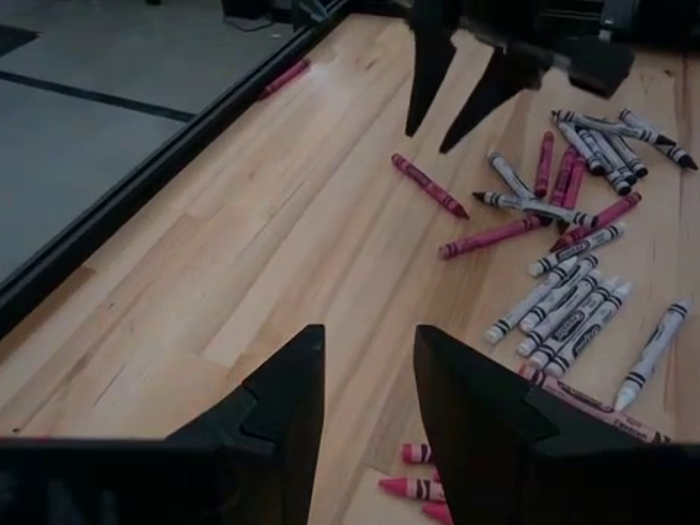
Camera distance of the point at (455, 331), in millimeters? Number only. -> 290
How far is the point at (248, 156) beyond the point at (470, 441) as seen from the camera, in millimeters? Number only. -> 347
the point at (442, 134) further from lens than the point at (565, 245) -> yes
How far off is the point at (129, 263) from whoever took this picture, in millimeters? Number only. -> 339
Using depth, how far is the point at (129, 263) from the point at (442, 134), in millimeters? Number only. -> 286
Looking at this photo, what's the depth of the point at (594, 391), in millimeters? Number only. -> 260
